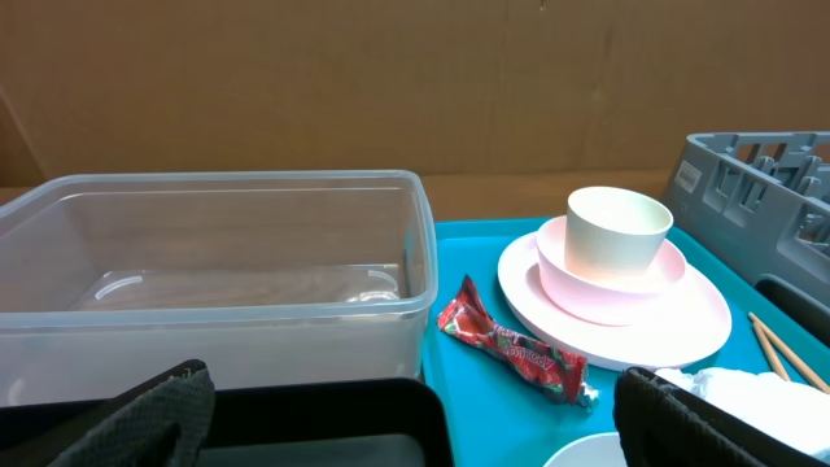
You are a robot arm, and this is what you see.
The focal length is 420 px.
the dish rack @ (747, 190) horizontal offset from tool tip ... right: 31 centimeters
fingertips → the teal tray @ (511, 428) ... 20 centimeters
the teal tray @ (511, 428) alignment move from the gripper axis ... right: 6 centimeters; down: 15 centimeters
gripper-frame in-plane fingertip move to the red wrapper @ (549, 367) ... right: 9 centimeters; down: 12 centimeters
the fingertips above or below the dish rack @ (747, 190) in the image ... below
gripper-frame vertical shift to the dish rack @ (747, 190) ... down: 6 centimeters
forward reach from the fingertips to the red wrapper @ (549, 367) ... 14 centimeters
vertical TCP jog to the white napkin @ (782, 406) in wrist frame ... down: 12 centimeters
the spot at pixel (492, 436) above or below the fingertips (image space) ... below
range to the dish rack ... 39 centimeters
